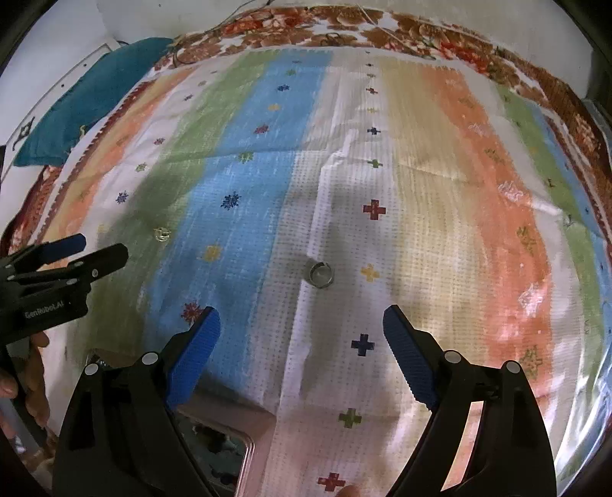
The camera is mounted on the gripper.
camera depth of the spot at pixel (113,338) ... 17 centimetres
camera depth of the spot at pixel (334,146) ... 24 centimetres
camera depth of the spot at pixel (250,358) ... 16 centimetres
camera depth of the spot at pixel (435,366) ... 7 centimetres
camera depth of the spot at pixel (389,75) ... 31 centimetres
